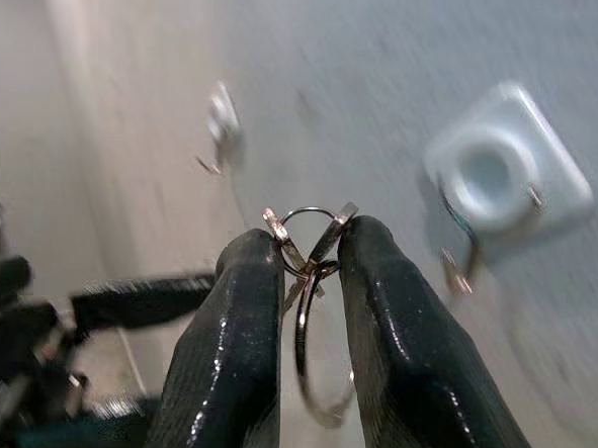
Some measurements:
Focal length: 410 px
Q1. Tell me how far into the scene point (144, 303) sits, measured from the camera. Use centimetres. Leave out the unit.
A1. 21

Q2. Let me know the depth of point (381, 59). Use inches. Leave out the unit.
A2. 6

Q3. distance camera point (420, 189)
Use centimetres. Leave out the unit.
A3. 14

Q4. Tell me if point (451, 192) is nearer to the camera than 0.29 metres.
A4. yes

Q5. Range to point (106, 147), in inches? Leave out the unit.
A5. 34

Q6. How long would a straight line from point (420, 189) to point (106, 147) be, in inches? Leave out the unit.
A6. 34

